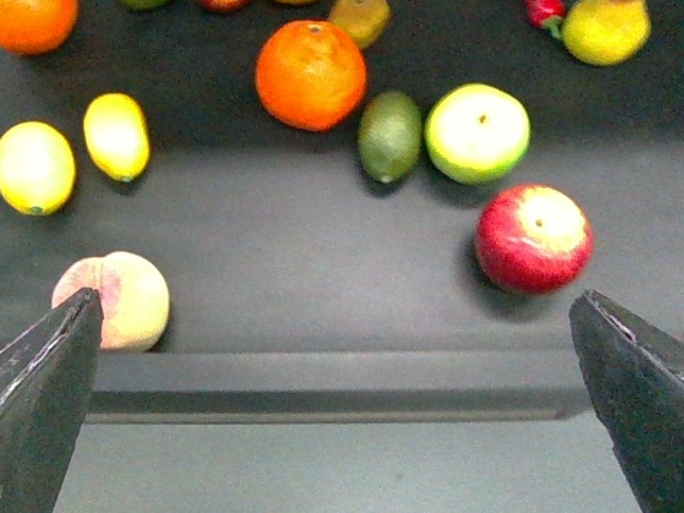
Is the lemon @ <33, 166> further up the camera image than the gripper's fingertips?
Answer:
yes
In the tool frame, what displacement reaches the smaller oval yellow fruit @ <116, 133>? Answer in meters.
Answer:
left 0.155 m, down 0.145 m, forward 0.379 m
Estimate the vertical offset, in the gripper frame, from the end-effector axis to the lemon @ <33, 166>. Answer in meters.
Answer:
down 0.159 m
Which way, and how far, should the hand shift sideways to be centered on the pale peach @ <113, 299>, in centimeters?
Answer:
left 13.1 cm
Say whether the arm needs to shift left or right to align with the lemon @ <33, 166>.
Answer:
left
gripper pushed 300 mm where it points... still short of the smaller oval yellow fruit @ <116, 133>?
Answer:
yes
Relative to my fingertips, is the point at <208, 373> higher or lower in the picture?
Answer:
lower
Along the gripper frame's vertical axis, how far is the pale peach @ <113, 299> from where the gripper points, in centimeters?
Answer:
down 20.9 cm
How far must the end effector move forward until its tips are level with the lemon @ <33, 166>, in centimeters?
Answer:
34.3 cm
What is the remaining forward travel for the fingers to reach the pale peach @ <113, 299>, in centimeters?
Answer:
23.8 cm
